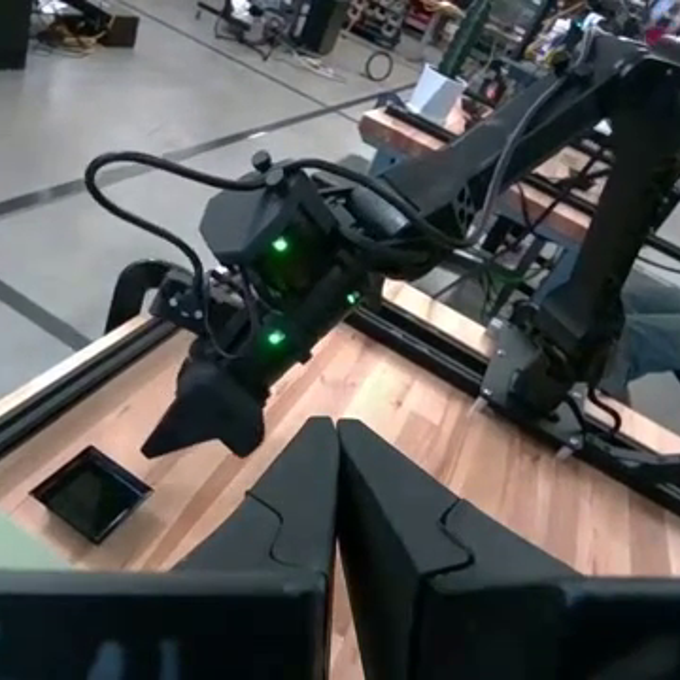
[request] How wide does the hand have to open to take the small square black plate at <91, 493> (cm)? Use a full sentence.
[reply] The true width of the small square black plate at <91, 493> is 5.7 centimetres.
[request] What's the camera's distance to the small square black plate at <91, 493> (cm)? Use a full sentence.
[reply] The camera sees the small square black plate at <91, 493> at a depth of 43.9 centimetres.
